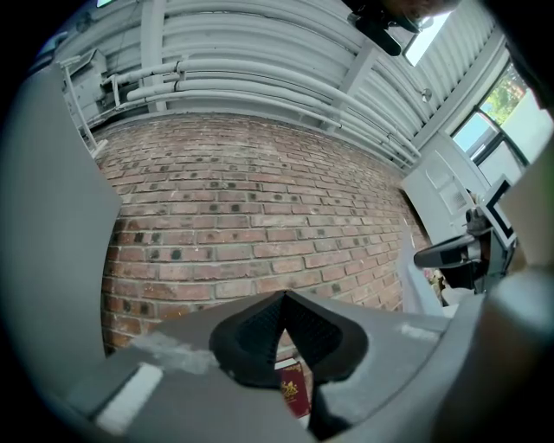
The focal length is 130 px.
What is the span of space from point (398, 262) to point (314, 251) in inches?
23.93

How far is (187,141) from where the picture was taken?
596 mm

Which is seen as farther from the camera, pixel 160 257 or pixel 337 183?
pixel 337 183

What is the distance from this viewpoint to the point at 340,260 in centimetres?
50.7

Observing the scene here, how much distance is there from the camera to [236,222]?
45.9 cm

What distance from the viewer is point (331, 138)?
1.178 metres

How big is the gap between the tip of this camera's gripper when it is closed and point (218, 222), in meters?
0.405

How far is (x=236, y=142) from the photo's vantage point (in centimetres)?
69.4

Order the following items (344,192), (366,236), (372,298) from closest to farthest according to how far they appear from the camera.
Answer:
1. (372,298)
2. (366,236)
3. (344,192)

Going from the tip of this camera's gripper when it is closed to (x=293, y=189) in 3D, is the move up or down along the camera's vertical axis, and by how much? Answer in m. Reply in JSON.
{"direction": "up", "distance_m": 0.220}

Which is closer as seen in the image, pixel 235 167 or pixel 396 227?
pixel 235 167

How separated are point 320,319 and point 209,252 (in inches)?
16.07

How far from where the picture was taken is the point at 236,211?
1.576 ft

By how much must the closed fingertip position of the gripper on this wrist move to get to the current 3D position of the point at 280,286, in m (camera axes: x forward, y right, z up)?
(0.287, -0.009, -0.150)

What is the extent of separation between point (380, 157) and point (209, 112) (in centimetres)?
220.7

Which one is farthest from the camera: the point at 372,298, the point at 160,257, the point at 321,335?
the point at 372,298

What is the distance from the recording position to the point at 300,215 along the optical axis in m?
0.557

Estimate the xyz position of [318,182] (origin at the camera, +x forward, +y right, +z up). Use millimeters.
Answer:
(707, 214, 234)

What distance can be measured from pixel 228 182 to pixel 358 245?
0.674 meters

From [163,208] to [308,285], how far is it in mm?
607

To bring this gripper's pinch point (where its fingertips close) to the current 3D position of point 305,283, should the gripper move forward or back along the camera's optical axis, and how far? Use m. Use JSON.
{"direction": "forward", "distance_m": 0.315}

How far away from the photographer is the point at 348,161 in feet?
3.310

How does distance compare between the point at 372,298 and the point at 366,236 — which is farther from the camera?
the point at 366,236

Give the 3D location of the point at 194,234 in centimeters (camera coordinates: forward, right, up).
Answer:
(39.4, -29.1, -3.7)

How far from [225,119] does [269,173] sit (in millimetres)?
703

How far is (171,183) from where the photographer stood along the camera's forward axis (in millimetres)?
451

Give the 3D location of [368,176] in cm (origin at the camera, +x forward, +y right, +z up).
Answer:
(100.3, 78.8, 43.2)
